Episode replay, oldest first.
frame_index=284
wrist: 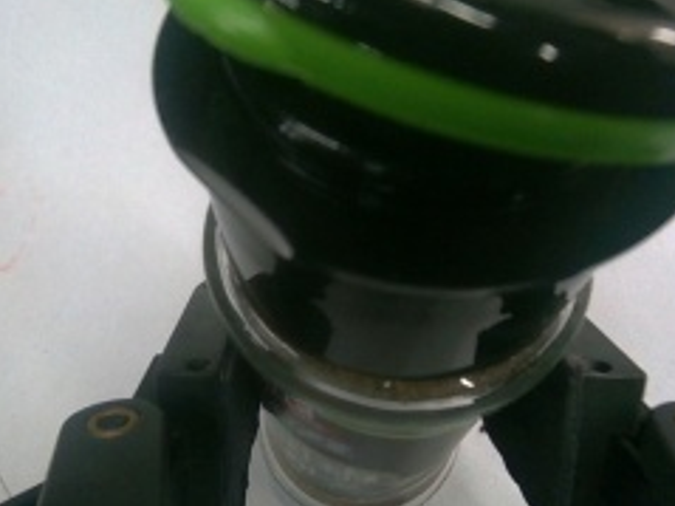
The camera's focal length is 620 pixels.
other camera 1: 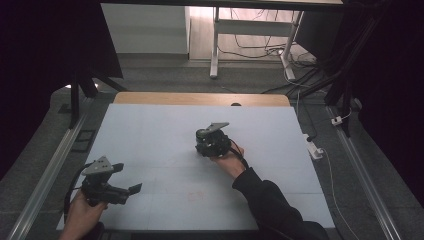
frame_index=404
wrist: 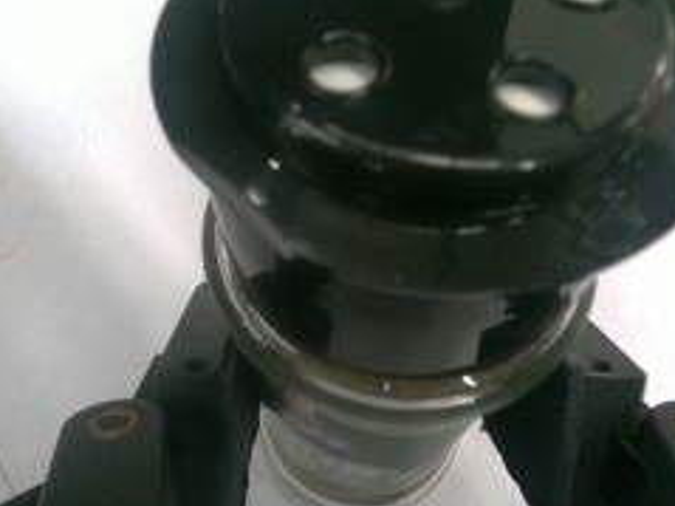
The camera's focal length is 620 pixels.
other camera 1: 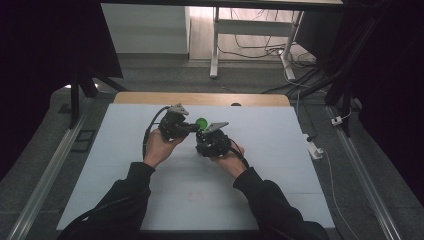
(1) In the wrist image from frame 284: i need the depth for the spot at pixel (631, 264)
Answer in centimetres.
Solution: 15.7 centimetres.
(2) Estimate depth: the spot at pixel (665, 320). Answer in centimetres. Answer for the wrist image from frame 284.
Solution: 14.9 centimetres.
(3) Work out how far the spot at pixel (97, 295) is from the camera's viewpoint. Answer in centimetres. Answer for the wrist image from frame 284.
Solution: 14.8 centimetres.
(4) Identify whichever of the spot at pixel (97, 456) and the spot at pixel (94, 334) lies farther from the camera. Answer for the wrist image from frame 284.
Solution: The spot at pixel (94, 334).
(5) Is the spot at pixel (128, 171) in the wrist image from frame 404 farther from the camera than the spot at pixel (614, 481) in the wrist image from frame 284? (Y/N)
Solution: Y.
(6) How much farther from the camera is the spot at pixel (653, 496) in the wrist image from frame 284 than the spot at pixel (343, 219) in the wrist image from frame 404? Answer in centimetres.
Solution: 2.7 centimetres.
